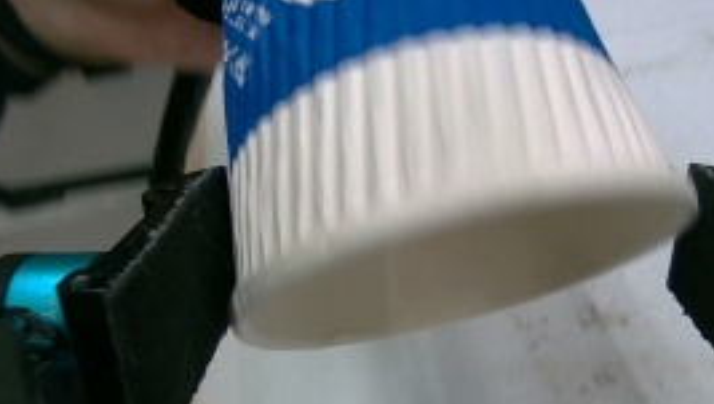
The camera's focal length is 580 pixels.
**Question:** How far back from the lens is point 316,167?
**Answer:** About 7.5 cm.

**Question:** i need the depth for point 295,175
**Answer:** 7.7 cm or so.

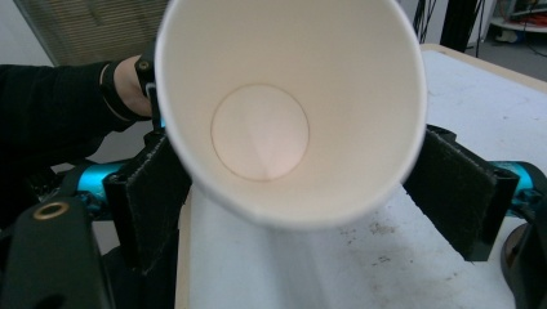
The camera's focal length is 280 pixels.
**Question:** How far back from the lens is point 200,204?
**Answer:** About 31.3 cm.

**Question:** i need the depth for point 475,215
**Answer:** 7.3 cm or so.

